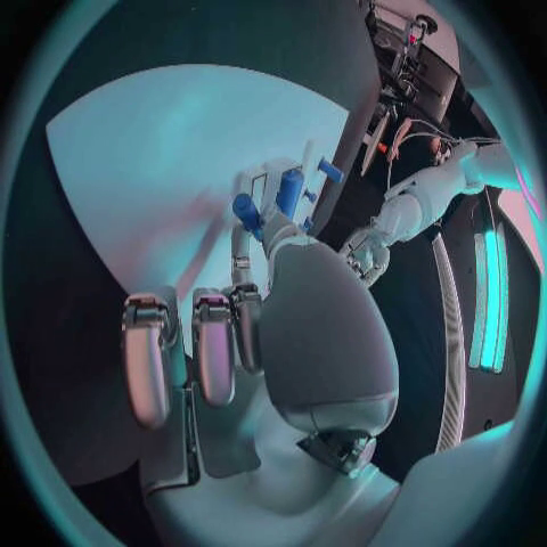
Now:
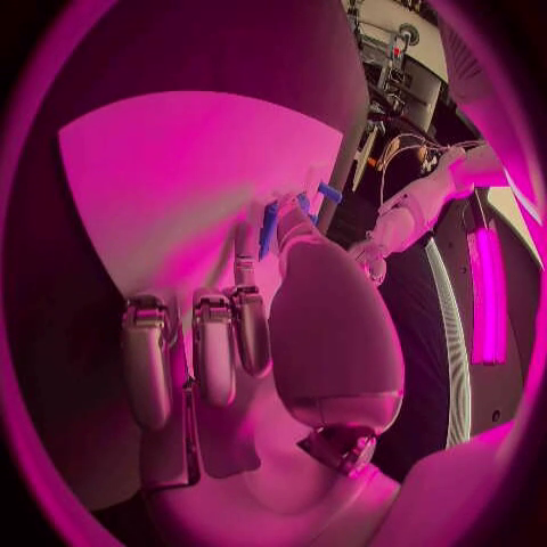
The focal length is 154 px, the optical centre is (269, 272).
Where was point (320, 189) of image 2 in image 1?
[322, 167]
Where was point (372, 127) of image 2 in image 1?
[384, 111]
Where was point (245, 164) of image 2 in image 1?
[233, 136]
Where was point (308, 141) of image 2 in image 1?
[307, 115]
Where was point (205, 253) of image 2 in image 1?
[192, 226]
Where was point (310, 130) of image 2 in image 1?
[310, 104]
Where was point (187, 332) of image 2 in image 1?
hidden
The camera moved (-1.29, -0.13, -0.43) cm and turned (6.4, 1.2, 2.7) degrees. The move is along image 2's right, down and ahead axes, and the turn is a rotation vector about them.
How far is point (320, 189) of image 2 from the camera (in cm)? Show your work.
In image 1: (322, 167)
Lens distortion: too large to triangulate
Depth by eye ≈ 24.3 cm
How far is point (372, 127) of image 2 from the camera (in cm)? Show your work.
In image 1: (384, 111)
Lens distortion: too large to triangulate
Depth by eye ≈ 103.3 cm
